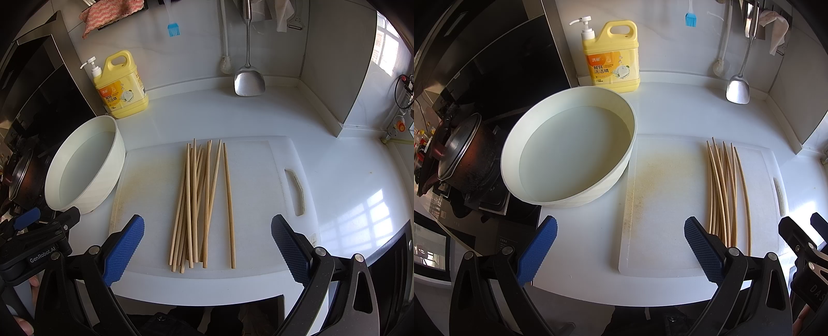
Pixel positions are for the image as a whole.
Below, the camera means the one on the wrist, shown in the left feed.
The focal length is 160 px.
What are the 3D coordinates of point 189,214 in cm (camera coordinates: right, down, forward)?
(-2.9, 6.1, 24.9)

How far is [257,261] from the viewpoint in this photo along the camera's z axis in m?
0.212

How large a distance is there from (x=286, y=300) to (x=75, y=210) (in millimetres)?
315

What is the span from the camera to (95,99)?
41.3 cm

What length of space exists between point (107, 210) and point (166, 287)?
0.205m

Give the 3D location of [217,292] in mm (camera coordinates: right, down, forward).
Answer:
(15, 179, 196)

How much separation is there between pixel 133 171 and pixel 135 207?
8.8 cm

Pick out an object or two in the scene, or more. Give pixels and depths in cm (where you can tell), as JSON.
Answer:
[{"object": "white cutting board", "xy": [259, 181], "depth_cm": 27.9}, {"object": "metal spatula", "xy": [249, 80], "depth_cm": 38.4}, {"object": "blue brush", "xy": [173, 28]}, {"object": "white round basin", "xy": [85, 166], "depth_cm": 34.2}, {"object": "yellow detergent bottle", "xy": [121, 85], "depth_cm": 35.4}]

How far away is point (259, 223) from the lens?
0.241 meters

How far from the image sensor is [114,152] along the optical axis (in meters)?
0.286

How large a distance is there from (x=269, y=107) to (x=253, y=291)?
0.437 meters

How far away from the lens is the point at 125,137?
1.311 feet

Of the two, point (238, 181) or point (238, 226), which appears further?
point (238, 181)

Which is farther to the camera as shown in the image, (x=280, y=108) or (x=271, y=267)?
(x=280, y=108)

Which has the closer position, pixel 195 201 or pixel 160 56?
pixel 195 201

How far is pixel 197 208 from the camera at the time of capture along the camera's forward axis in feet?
0.850

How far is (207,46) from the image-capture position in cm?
35.5

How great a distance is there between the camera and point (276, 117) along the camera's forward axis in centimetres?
37.5
